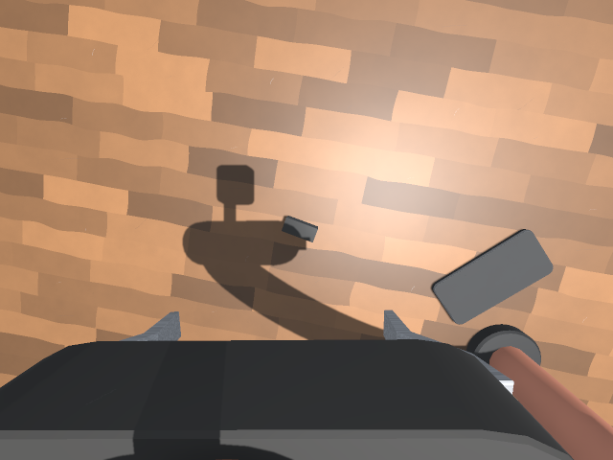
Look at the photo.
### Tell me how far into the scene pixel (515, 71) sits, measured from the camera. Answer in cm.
Approximately 33.8cm

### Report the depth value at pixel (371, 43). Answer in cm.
Approximately 34.2cm

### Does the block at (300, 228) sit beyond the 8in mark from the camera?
Yep

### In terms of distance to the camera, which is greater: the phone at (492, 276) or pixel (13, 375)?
Pixel (13, 375)

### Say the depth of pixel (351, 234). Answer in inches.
Approximately 15.0in

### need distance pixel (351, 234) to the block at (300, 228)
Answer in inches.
Approximately 2.9in

